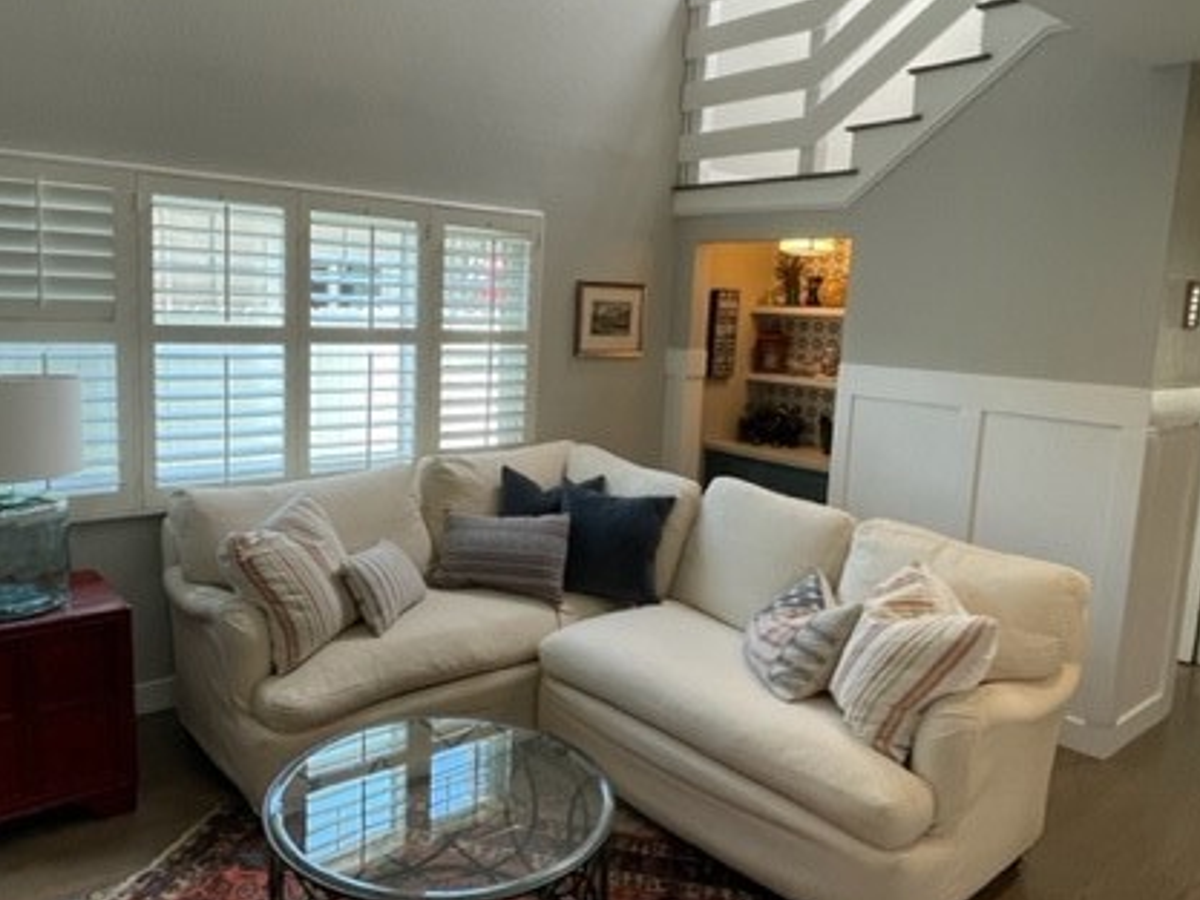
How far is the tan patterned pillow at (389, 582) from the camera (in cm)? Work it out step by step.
Edges: (359, 551), (394, 626)
Actual size ≈ 27.6 cm
Size in pixels = sqrt((394 - 359)^2 + (626 - 551)^2) = 83 px
Focal length ≈ 950 px
Depth = focal length * actual size / size in pixels = 950 * 27.6 / 83 = 315.9 cm
